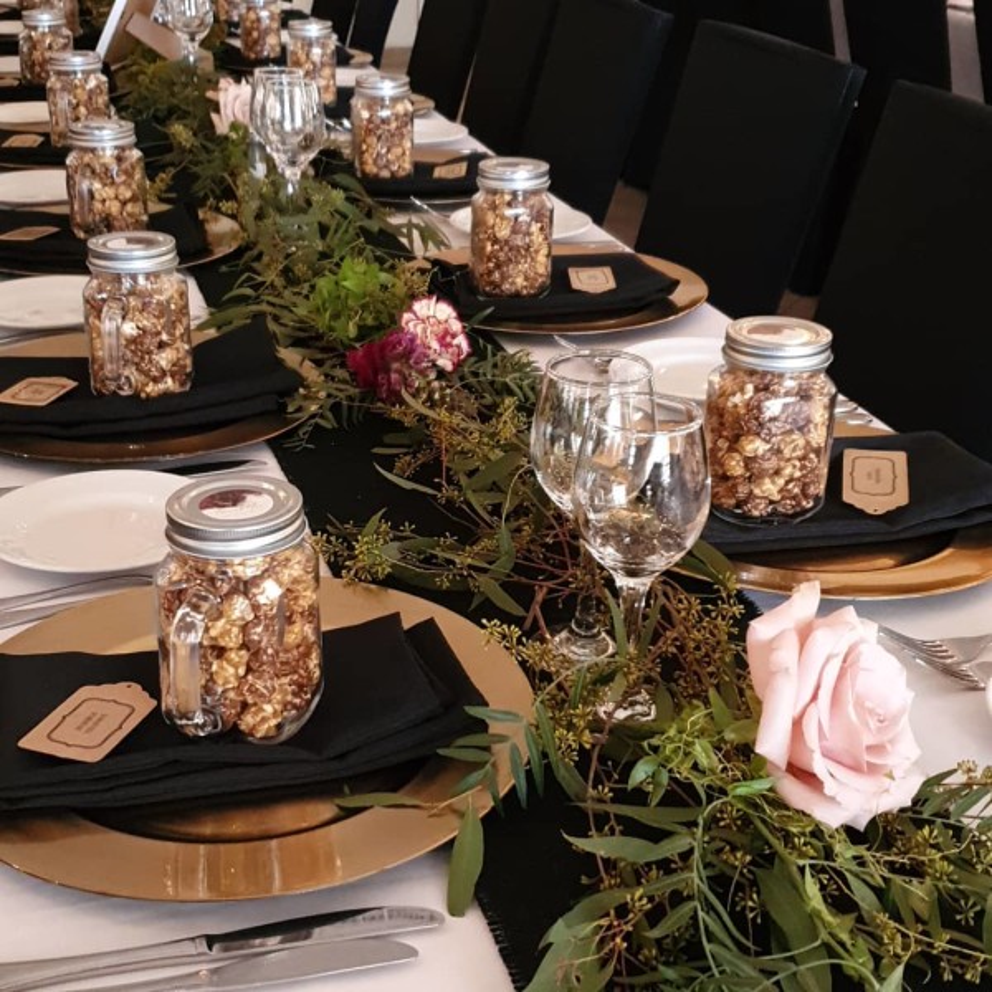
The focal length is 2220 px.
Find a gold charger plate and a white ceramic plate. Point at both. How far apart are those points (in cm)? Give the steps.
Gold charger plate: at (632, 319), depth ≈ 192.8 cm
White ceramic plate: at (559, 228), depth ≈ 225.9 cm
Offset across the image ≈ 13.0 cm
Depth offset = 225.9 − 192.8 = 33.1 cm
Total distance = √(offset across the image² + depth offset²) = √(13.0² + 33.1²) = 35.6 cm
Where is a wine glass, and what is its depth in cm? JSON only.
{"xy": [561, 452], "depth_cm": 139.8}
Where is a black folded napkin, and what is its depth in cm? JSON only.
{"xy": [562, 291], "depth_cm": 195.5}
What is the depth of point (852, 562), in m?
1.488
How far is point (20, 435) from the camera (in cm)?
165.9
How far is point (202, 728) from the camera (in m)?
1.271
